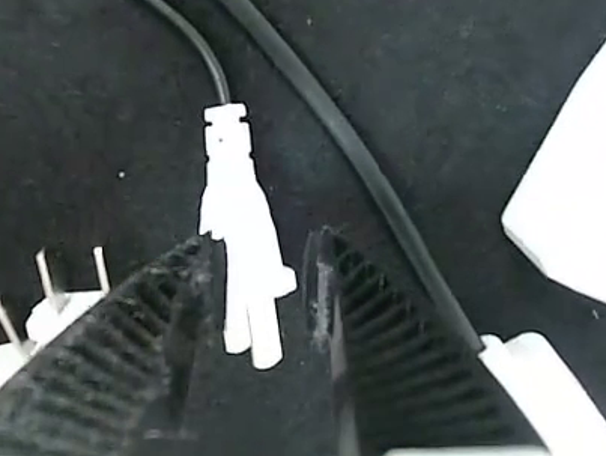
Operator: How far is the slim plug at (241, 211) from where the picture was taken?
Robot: Roughly 0.126 m.
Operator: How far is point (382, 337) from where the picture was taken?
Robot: Roughly 0.107 m.
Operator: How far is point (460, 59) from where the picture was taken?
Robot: Roughly 0.136 m.
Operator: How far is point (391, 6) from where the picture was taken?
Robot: Roughly 0.132 m.
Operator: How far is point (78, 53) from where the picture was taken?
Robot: Roughly 0.136 m.
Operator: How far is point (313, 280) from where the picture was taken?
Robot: Roughly 0.127 m.
